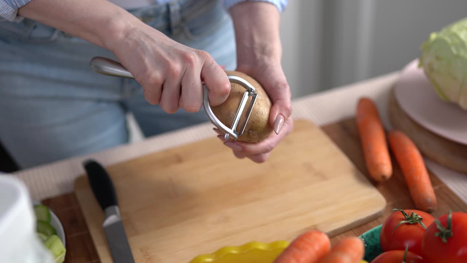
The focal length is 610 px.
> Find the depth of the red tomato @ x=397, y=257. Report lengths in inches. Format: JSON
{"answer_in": 22.1}
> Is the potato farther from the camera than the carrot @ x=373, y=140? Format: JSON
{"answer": false}
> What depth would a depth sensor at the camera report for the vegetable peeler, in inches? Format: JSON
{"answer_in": 25.6}
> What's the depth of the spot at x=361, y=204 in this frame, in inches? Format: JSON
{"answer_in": 28.5}
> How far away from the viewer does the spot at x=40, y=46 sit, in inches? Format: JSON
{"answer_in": 32.0}
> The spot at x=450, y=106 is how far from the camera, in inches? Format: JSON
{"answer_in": 33.1}
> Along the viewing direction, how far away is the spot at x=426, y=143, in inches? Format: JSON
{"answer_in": 31.5}
